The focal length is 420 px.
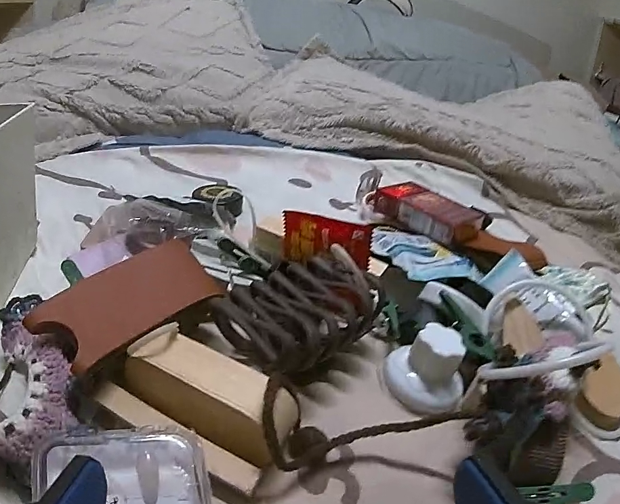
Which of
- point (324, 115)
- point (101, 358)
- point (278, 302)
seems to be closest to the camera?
point (101, 358)

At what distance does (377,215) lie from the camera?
1.283ft

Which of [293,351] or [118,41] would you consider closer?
[293,351]

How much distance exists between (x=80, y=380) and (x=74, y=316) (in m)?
0.031

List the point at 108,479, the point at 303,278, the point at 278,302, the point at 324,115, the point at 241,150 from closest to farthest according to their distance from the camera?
the point at 108,479
the point at 278,302
the point at 303,278
the point at 241,150
the point at 324,115

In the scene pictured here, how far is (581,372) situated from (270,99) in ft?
1.828

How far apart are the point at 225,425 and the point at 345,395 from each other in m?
0.077

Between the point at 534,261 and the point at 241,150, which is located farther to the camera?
the point at 241,150

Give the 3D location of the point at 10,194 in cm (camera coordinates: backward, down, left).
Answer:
(-21.7, -4.8, 18.8)

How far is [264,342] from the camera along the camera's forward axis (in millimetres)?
188

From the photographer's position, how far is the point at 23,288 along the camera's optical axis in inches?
9.47

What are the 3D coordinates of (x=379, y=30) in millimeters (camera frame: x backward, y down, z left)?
(-872, -525, -168)

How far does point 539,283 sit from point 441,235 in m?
0.105

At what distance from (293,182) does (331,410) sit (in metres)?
0.301

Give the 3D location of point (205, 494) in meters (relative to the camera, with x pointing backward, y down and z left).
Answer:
(-0.141, 0.095, 0.041)

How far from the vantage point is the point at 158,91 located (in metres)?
0.571

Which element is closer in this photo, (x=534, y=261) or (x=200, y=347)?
(x=200, y=347)

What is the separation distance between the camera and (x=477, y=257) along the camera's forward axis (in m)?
0.340

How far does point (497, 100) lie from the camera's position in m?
0.776

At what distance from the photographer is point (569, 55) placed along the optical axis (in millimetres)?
1266

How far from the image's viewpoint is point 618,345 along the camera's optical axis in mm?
305

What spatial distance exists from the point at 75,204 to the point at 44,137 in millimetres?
176

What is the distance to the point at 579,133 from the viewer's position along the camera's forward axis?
23.31 inches
